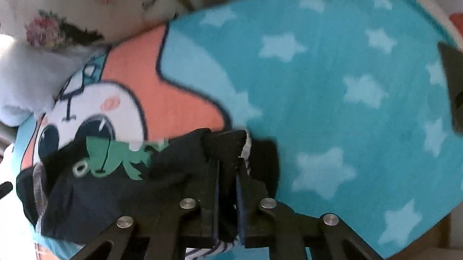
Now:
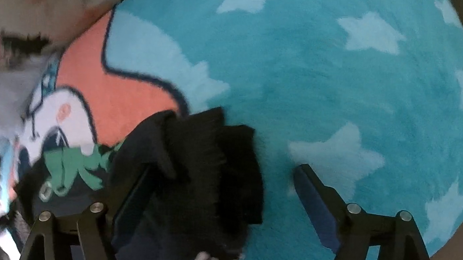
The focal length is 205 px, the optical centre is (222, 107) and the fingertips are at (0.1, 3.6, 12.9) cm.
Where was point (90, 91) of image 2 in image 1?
[143, 92]
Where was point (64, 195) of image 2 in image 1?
[102, 177]
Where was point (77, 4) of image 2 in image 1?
[138, 14]
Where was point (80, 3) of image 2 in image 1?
[140, 13]
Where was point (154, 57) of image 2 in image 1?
[206, 78]
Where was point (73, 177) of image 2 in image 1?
[116, 165]
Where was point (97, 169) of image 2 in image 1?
[139, 163]
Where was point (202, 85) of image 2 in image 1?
[243, 108]
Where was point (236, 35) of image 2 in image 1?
[271, 75]
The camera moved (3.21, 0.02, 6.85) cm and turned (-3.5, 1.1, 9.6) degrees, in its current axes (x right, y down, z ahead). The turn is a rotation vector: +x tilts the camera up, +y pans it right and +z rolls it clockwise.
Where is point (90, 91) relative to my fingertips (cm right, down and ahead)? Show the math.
Same point in image 1: (143, 92)
Lens distortion: too large to triangulate
Depth by eye: about 19.8 cm
Right of the camera: about -15.1 cm
Down from the camera: about -1.9 cm
Offset = (right, down, depth) - fingertips = (-15.1, -1.9, 19.8) - (0.1, 3.6, 12.9) = (-15.2, -5.5, 6.9) cm
Between the fingers? no
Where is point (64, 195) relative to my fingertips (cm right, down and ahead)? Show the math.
Same point in image 1: (102, 177)
Lens distortion: too large to triangulate
Depth by eye: about 15.0 cm
Right of the camera: about -16.4 cm
Down from the camera: about 9.2 cm
Offset = (right, down, depth) - fingertips = (-16.4, 9.2, 15.0) - (0.1, 3.6, 12.9) = (-16.5, 5.6, 2.1) cm
Between the fingers? no
